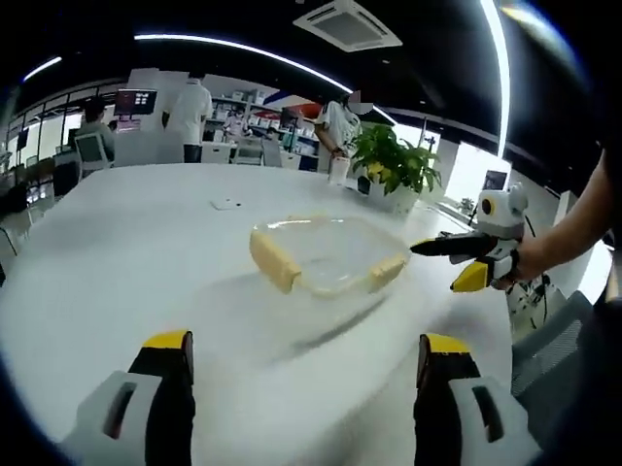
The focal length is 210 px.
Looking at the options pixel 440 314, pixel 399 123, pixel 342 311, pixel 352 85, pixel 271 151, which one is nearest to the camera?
pixel 342 311

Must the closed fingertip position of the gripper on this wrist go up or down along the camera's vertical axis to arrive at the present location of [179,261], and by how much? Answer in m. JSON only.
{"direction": "up", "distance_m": 0.024}

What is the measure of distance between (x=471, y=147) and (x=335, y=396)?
6116mm

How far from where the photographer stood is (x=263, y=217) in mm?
395

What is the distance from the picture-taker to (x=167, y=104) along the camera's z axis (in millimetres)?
1606

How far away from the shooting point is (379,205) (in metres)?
0.76

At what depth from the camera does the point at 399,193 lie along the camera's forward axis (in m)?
0.69

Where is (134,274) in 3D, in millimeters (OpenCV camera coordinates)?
(-196, 39, 169)

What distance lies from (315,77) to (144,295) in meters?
5.28

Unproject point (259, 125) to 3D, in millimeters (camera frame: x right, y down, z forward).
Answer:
(-1264, -2959, 4640)

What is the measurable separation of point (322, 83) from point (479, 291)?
5.88m

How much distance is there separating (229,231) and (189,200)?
16.9 cm

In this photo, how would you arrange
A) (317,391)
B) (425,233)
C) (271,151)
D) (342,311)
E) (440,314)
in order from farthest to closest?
(271,151) → (425,233) → (440,314) → (342,311) → (317,391)

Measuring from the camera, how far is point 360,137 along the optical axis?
733 millimetres

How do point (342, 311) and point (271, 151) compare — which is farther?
point (271, 151)

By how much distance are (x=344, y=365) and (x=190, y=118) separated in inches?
101.54

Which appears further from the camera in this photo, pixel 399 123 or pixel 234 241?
pixel 399 123

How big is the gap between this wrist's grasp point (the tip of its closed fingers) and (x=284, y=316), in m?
0.07

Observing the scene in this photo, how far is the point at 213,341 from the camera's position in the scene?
0.14 m

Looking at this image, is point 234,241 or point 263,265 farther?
point 234,241

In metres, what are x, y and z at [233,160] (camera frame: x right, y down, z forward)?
(-1.104, -1.183, 2.771)

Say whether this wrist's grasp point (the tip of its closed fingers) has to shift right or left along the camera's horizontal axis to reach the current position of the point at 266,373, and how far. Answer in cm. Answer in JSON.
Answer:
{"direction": "left", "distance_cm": 2.9}

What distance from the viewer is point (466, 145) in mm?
3775

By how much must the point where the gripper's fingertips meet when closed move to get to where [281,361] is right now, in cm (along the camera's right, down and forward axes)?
(-1.9, 4.7, 1.9)

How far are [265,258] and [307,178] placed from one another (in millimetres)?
879

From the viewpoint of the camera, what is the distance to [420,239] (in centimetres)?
53.6

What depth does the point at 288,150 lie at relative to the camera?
3.93 meters
